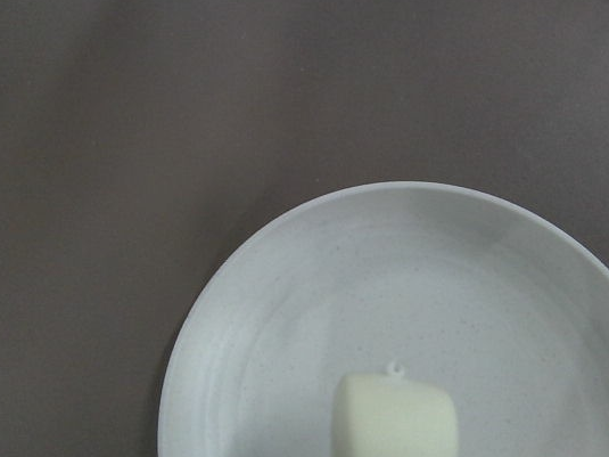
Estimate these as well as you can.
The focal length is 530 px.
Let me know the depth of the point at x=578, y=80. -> approx. 0.236 metres
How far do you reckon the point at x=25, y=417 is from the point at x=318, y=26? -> approx. 0.241 metres
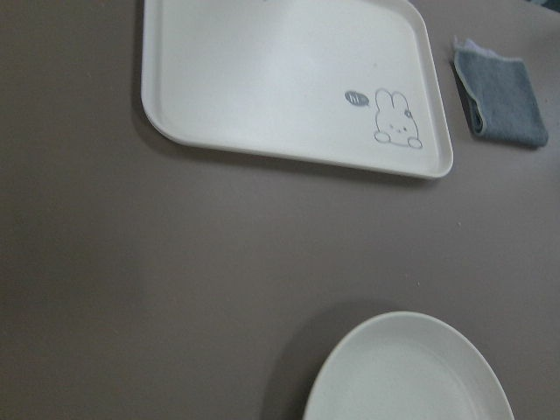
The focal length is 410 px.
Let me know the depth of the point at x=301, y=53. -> approx. 0.405 metres
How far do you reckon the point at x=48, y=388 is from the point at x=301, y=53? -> approx. 0.348 metres
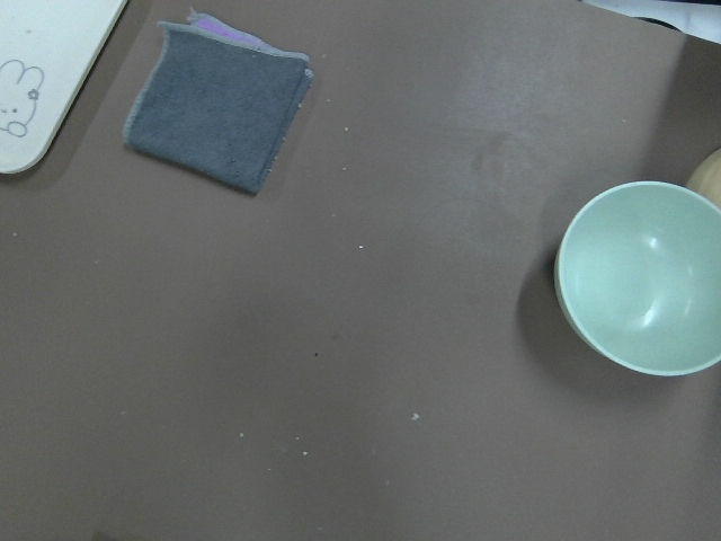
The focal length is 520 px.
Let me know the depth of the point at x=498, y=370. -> approx. 0.377 metres
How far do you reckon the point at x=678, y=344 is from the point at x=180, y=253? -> approx. 0.364 metres
